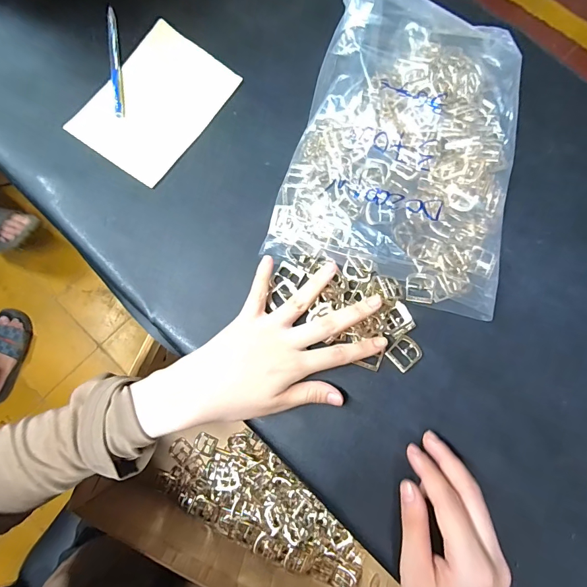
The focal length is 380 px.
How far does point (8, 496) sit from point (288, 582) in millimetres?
290

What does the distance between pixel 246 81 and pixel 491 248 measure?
295 mm

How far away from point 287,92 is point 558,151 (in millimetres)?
275

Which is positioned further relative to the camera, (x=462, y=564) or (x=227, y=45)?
(x=227, y=45)

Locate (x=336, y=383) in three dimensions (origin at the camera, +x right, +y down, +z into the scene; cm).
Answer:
(3.7, 7.8, 32.3)

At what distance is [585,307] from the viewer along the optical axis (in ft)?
1.101

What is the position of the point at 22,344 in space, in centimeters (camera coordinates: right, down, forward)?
(-68.6, 13.0, 95.2)

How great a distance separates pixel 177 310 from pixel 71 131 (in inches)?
8.13

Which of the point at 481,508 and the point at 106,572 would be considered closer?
the point at 481,508

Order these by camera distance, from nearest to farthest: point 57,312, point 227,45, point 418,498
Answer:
point 418,498, point 227,45, point 57,312

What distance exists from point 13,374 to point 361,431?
96.8cm

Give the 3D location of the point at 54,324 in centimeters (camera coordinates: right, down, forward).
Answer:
(-62.5, 8.1, 98.4)

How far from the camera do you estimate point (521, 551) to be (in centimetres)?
29.0

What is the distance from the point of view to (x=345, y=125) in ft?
1.187

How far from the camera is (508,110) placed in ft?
1.150

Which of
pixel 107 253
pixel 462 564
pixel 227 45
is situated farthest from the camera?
pixel 227 45

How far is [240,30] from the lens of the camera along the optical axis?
0.409 metres

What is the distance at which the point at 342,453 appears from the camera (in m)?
0.312

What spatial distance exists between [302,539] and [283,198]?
0.381 m

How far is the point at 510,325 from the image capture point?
33.4cm

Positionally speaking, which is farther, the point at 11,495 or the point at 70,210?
the point at 70,210

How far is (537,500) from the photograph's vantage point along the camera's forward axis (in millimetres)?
298

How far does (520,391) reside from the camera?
1.052 ft
